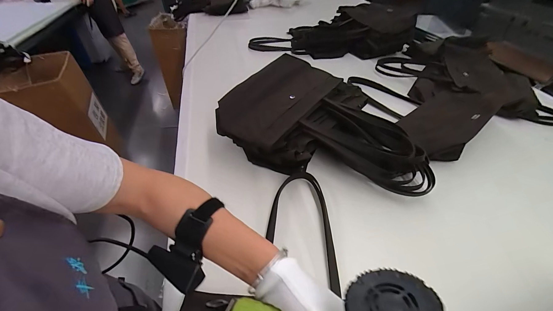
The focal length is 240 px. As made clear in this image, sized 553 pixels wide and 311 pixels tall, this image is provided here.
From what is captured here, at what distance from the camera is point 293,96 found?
2.327 feet

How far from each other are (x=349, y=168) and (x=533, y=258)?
1.408 ft

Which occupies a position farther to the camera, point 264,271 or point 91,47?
point 91,47

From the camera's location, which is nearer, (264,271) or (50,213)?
(50,213)

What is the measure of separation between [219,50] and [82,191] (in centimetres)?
100.7

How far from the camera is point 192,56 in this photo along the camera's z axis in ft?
3.657

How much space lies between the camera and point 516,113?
850 mm

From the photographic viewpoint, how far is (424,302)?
179 millimetres

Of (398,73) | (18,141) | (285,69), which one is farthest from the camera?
(398,73)

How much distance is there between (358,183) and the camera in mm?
669

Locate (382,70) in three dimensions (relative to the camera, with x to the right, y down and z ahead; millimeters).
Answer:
(469, -377, 1074)

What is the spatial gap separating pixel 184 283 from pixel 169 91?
6.497 feet

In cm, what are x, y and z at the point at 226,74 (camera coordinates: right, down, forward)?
(-23.9, -39.2, 117.1)

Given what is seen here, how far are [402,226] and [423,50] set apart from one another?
2.944ft

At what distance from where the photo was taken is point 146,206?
302 millimetres

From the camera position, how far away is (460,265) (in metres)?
0.581

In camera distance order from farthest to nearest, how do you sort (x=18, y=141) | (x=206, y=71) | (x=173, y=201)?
(x=206, y=71)
(x=173, y=201)
(x=18, y=141)

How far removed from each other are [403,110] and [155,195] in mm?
837

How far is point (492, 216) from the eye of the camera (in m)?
0.580

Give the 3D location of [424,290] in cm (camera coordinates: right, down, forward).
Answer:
(11.4, 10.4, 18.7)

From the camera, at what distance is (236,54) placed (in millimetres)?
1129

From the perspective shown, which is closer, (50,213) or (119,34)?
(50,213)

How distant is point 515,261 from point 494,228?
0.237ft
